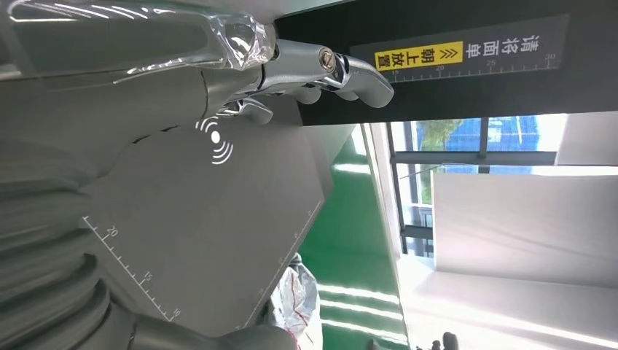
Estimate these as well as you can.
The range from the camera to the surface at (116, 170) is 0.209 meters.
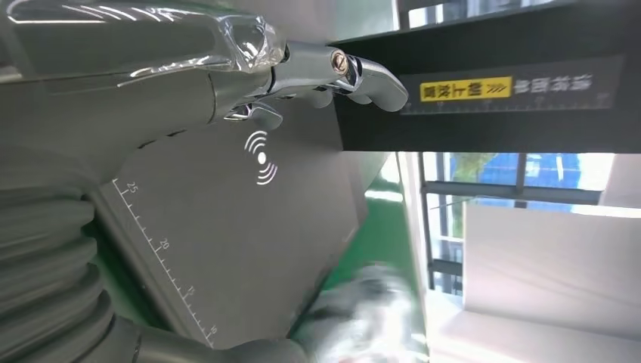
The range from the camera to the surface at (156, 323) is 0.234 meters.
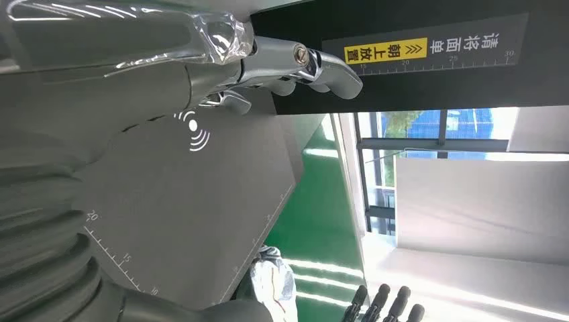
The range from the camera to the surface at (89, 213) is 0.197 meters.
